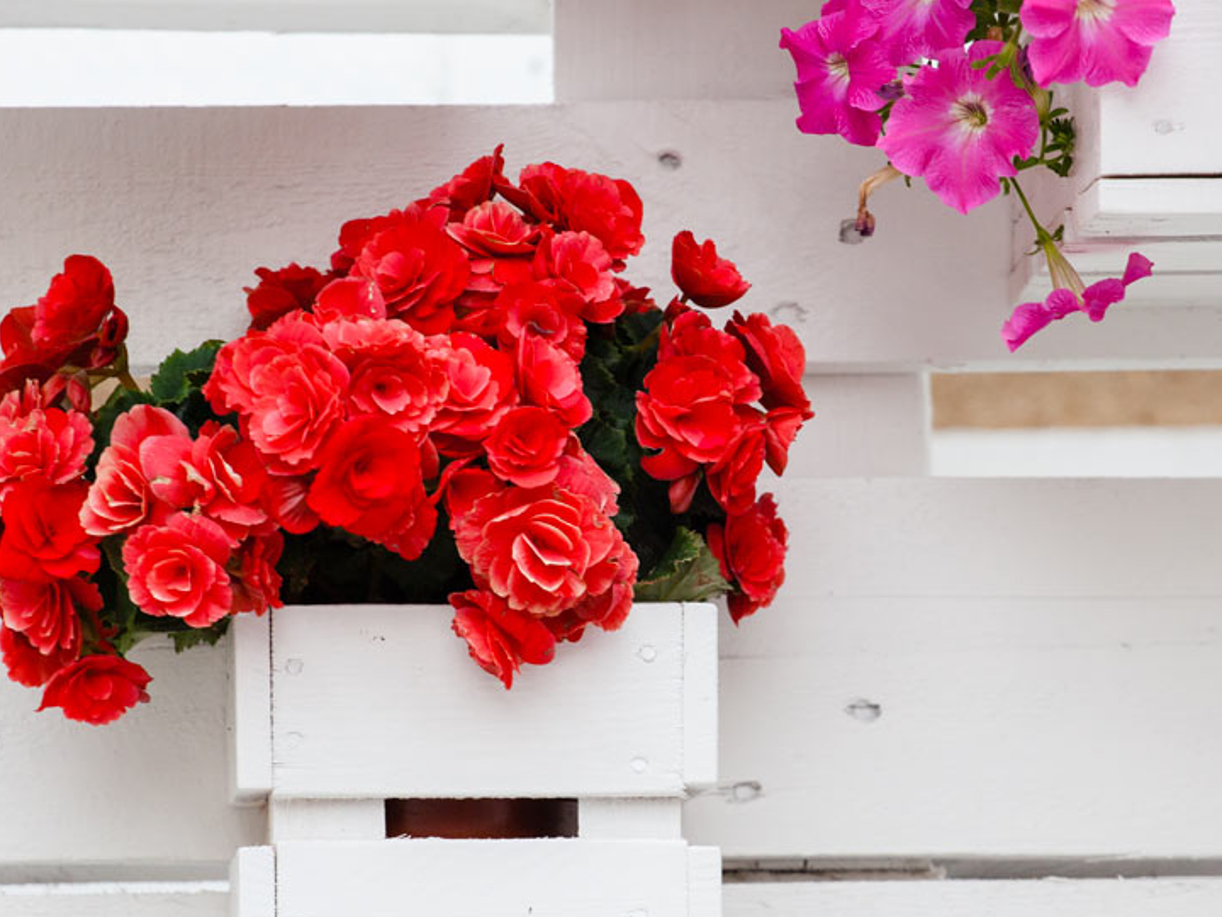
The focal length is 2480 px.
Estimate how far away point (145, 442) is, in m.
0.893
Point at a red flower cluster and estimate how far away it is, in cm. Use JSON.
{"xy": [386, 442], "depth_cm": 87.2}
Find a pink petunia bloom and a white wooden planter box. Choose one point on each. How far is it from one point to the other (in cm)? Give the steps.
Pink petunia bloom: at (961, 133), depth ≈ 91.2 cm
White wooden planter box: at (474, 902), depth ≈ 93.2 cm
Offset in the image plane ≈ 33.7 cm
Depth offset = 93.2 - 91.2 = 2.0 cm
Straight-line distance = √(offset in the image plane² + depth offset²) = √(33.7² + 2.0²) = 33.8 cm
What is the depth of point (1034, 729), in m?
1.049
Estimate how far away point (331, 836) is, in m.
0.938
